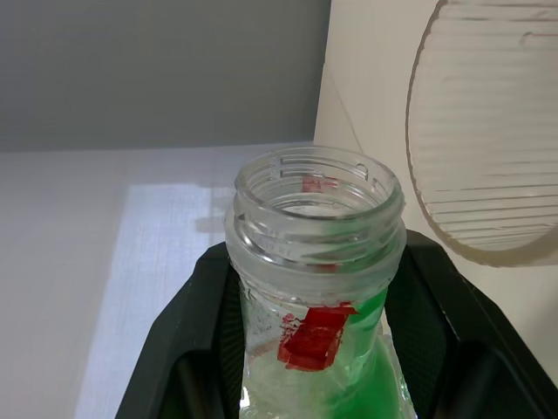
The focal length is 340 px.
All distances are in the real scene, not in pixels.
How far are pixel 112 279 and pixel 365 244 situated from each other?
2.127 feet

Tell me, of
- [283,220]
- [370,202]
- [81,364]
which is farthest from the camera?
[81,364]

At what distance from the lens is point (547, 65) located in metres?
0.09

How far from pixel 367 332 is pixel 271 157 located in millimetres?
44

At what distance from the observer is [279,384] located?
0.08 metres

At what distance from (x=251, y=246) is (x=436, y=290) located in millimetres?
35

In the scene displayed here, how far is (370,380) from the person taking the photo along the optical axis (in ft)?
0.29

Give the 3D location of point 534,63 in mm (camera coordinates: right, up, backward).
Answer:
(71, 41, -94)

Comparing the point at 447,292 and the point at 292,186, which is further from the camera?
the point at 292,186

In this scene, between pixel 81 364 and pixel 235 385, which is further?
pixel 81 364

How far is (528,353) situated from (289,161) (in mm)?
58

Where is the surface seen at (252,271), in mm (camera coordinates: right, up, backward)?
(-5, -12, -65)

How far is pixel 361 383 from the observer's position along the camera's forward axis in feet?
0.28

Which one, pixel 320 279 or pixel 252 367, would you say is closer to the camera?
pixel 320 279

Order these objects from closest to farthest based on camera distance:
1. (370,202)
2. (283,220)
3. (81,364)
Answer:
1. (283,220)
2. (370,202)
3. (81,364)

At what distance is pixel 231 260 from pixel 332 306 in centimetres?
2.3

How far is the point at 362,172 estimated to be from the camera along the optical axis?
0.08 meters

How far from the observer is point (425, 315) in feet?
0.21

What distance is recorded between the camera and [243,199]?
0.06 meters

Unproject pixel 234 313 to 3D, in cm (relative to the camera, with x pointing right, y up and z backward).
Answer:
(-0.9, -2.1, -6.9)

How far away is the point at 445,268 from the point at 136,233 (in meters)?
0.69

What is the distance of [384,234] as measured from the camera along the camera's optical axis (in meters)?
0.06

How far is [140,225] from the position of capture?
691 mm
